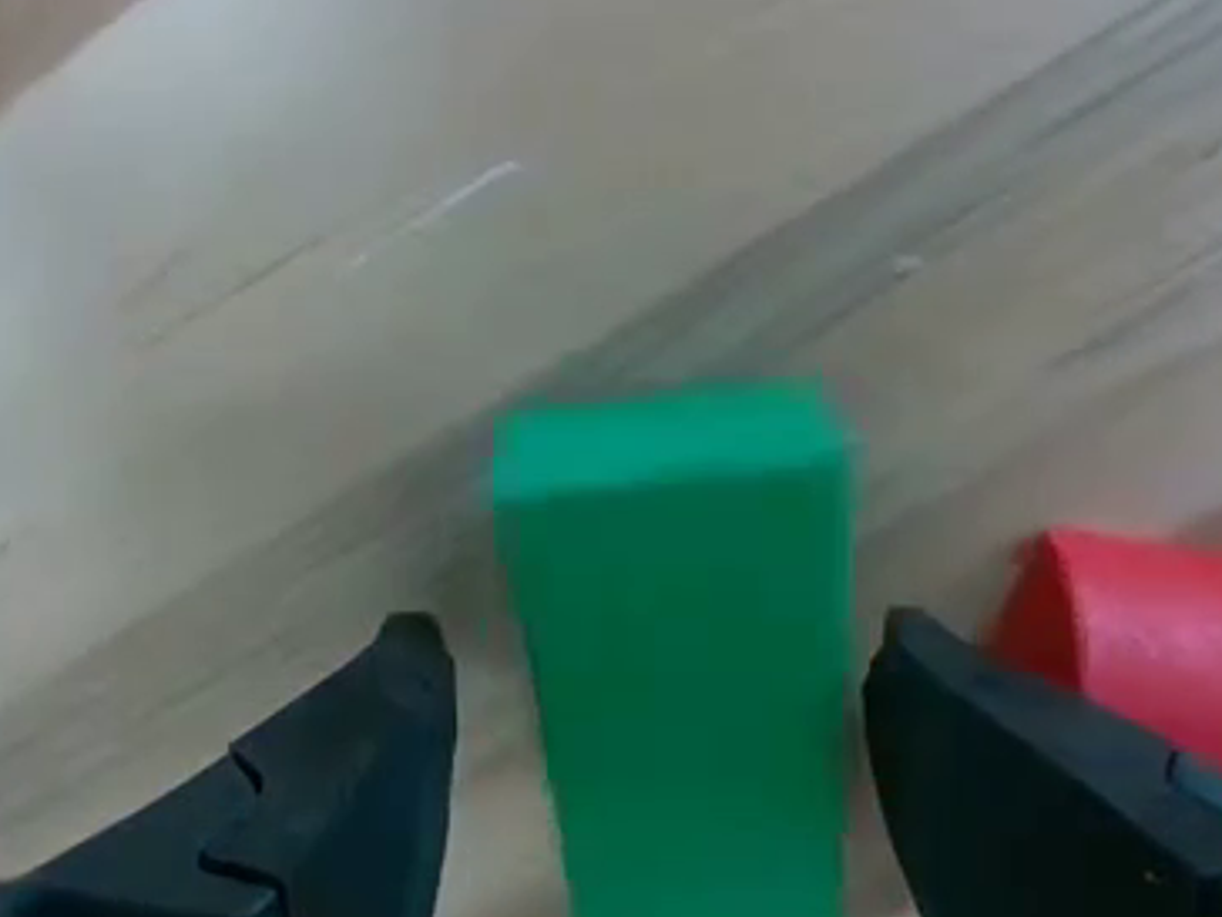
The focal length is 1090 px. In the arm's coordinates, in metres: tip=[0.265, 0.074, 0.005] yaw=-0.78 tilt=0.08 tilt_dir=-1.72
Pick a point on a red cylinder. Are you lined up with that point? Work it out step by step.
Red cylinder: at (1193, 636)
Where the gripper would land: (658, 670)
Error right in the image ≈ 0.049 m
Error up in the image ≈ 0.008 m
Image right, in the arm's axes = (cos(yaw), sin(yaw)) = (cos(-0.78), sin(-0.78)) = (0.711, -0.703)
Image up, in the arm's axes = (-sin(yaw), cos(yaw)) = (0.703, 0.711)
Move = error right × image right + error up × image up = 0.049 × (0.711, -0.703) + 0.008 × (0.703, 0.711) = (0.040, -0.029) m
Goal = tip + move = (0.265, 0.074) + (0.040, -0.029) = (0.305, 0.045) m
Distance to move = √(0.040² + (-0.029)²) = 0.049 m
Lined up (within 0.02 m)? 0.049 ≥ 0.02, so no
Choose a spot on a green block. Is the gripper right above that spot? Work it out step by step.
Green block: at (676, 492)
Where the gripper would land: (658, 670)
Error right in the image ≈ -0.001 m
Error up in the image ≈ 0.025 m
Image right, in the arm's axes = (cos(yaw), sin(yaw)) = (cos(-0.78), sin(-0.78)) = (0.711, -0.703)
Image up, in the arm's axes = (-sin(yaw), cos(yaw)) = (0.703, 0.711)
Move = error right × image right + error up × image up = -0.001 × (0.711, -0.703) + 0.025 × (0.703, 0.711) = (0.017, 0.018) m
Goal = tip + move = (0.265, 0.074) + (0.017, 0.018) = (0.282, 0.092) m
Distance to move = √(0.017² + 0.018²) = 0.025 m
Lined up (within 0.02 m)? 0.025 ≥ 0.02, so no
